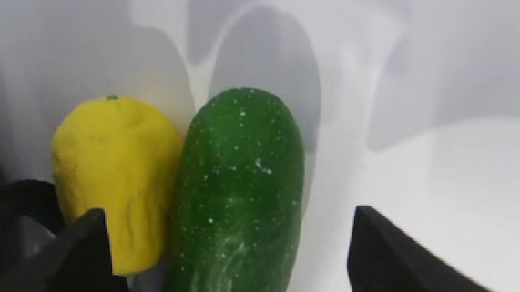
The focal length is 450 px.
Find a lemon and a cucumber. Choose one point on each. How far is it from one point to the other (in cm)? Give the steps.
Lemon: pixel (116, 146), depth ≈ 15.2 cm
Cucumber: pixel (238, 210), depth ≈ 13.5 cm
Gap across the image ≈ 4.5 cm
Depth gap = 15.2 - 13.5 = 1.7 cm
Total distance = √(gap across the image² + depth gap²) = √(4.5² + 1.7²) = 4.8 cm
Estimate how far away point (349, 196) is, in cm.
15.8
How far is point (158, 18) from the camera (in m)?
0.170
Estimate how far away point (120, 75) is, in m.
0.186
